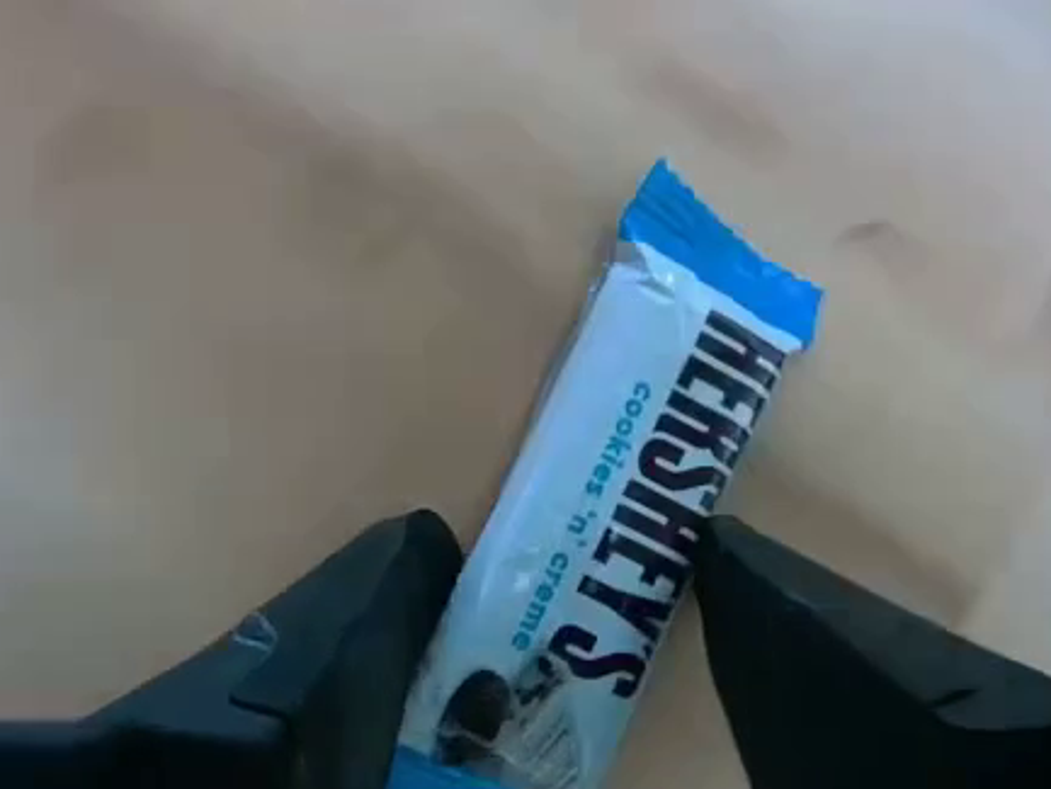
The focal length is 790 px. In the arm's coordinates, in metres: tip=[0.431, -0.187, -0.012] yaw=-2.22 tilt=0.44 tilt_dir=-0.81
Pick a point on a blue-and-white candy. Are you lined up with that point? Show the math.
Blue-and-white candy: at (634, 515)
Where the gripper would land: (573, 555)
Offset right in the image ≈ 0.005 m
Offset up in the image ≈ 0.006 m
Image right, in the arm's axes = (cos(yaw), sin(yaw)) = (cos(-2.22), sin(-2.22)) = (-0.605, -0.797)
Image up, in the arm's axes = (-sin(yaw), cos(yaw)) = (0.797, -0.605)
Move = offset right * image right + offset up * image up = 0.005 * (-0.605, -0.797) + 0.006 * (0.797, -0.605) = (0.002, -0.008) m
New position = tip + move = (0.431, -0.187) + (0.002, -0.008) = (0.433, -0.195) m
Distance to move = sqrt(0.002^2 + (-0.008)^2) = 0.008 m
Lined up (within 0.02 m)? 0.008 < 0.02, so yes
